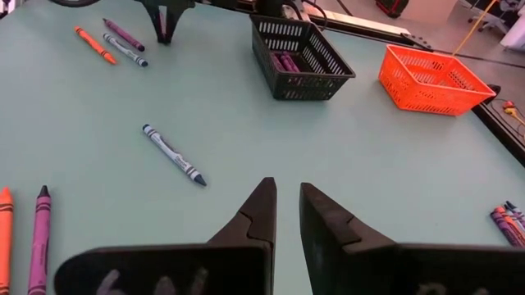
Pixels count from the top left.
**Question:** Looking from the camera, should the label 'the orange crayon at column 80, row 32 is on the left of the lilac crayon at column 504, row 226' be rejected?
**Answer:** no

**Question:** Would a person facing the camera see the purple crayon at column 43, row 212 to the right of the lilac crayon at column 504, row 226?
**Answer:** yes

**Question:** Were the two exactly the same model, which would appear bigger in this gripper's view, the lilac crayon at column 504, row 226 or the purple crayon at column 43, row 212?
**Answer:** the purple crayon

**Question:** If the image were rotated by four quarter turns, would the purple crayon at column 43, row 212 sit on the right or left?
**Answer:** left

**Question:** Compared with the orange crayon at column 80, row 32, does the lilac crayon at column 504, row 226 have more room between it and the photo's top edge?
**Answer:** yes

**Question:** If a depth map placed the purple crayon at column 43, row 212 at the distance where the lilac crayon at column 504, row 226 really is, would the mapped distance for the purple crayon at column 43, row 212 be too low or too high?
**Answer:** too high

